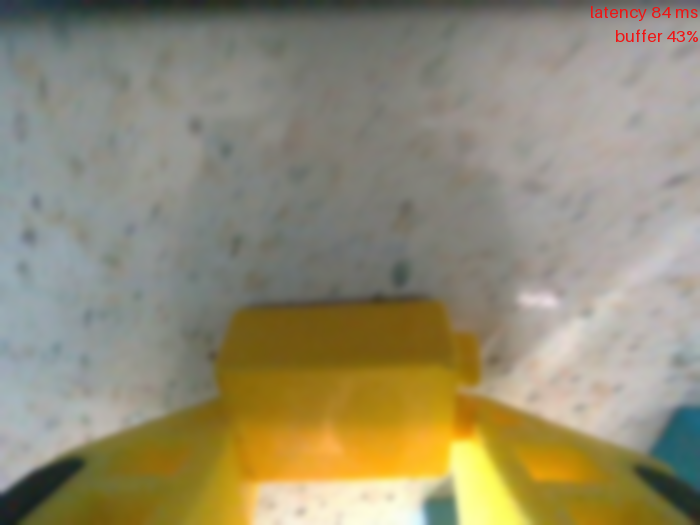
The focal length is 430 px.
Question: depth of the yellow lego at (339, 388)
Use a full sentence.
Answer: The z-distance from the camera to the yellow lego at (339, 388) is 7.0 cm.

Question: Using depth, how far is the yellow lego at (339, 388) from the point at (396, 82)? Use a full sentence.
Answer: The actual distance between the yellow lego at (339, 388) and the point at (396, 82) is close to 4.8 cm.

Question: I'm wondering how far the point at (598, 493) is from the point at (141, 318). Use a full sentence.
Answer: Taking depth into account, the point at (141, 318) and the point at (598, 493) are 8.0 cm apart.

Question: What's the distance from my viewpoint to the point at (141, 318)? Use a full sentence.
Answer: From the lens, the point at (141, 318) is about 8.1 cm away.

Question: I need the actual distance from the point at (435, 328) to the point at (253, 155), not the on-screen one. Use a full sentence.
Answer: distance from the point at (435, 328) to the point at (253, 155) is roughly 4.1 cm

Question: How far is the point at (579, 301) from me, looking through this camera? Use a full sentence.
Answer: The picture puts the point at (579, 301) at a depth of 8.0 cm.

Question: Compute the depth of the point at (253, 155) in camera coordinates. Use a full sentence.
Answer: The camera sees the point at (253, 155) at a depth of 6.6 cm.

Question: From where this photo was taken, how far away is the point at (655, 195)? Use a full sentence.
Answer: The point at (655, 195) has a depth from the camera of 7.0 cm.

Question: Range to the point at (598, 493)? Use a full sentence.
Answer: The z-distance from the camera to the point at (598, 493) is 5.6 cm.

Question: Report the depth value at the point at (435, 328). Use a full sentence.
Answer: The distance between the lens and the point at (435, 328) is 7.2 cm.

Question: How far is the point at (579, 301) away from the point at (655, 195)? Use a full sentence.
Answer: The 3D distance between the point at (579, 301) and the point at (655, 195) comes to 2.3 cm.

